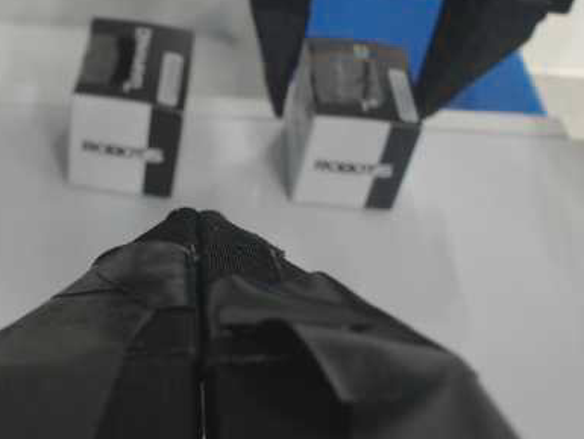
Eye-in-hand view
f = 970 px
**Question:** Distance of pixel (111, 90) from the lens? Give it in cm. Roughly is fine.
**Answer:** 39 cm

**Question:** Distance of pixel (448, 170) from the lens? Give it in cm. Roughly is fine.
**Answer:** 48 cm

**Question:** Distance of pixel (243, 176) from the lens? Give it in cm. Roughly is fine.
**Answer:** 45 cm

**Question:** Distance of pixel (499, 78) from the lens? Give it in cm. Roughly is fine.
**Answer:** 66 cm

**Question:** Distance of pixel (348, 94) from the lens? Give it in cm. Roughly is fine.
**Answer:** 42 cm

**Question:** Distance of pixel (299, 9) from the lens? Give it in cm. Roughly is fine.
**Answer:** 37 cm

